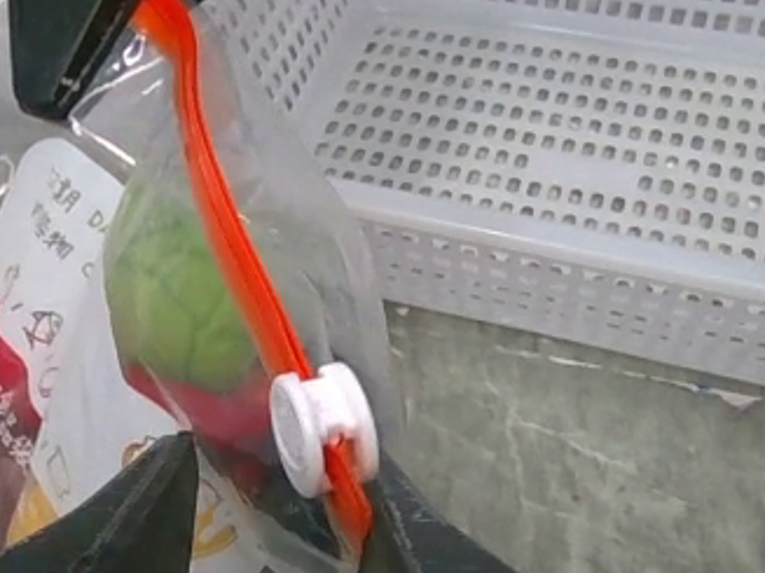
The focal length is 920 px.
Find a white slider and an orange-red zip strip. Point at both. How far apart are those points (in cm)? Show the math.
White slider: pixel (316, 412), depth ≈ 13.1 cm
Orange-red zip strip: pixel (164, 22), depth ≈ 19.9 cm
Gap across the image ≈ 8.7 cm
Depth gap = 19.9 - 13.1 = 6.8 cm
Distance = √(gap across the image² + depth gap²) = √(8.7² + 6.8²) = 11.0 cm
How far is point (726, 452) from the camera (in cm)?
34.6
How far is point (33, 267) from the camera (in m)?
0.213
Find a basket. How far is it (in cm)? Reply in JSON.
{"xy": [660, 80], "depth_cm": 45.3}
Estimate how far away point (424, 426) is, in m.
0.366
